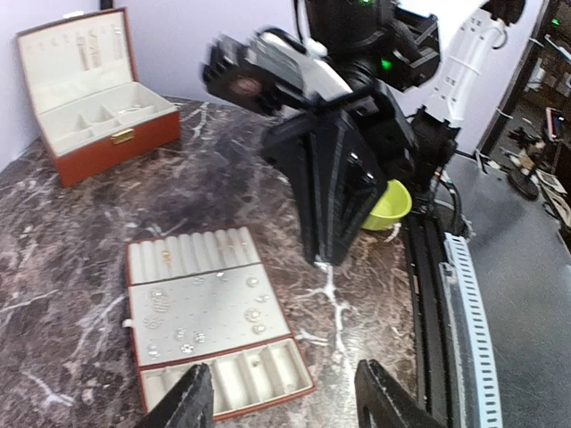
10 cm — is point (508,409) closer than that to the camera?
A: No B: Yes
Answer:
A
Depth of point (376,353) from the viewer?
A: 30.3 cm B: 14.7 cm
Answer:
A
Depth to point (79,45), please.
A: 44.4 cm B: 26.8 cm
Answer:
A
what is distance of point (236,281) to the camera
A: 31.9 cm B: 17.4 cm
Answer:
A
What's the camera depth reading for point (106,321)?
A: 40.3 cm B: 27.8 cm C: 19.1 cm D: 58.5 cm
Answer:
B
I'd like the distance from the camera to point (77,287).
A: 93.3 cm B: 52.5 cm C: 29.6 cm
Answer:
C
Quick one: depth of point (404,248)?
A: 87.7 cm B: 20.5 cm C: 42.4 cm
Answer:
C
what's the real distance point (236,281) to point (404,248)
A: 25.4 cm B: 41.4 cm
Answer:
A
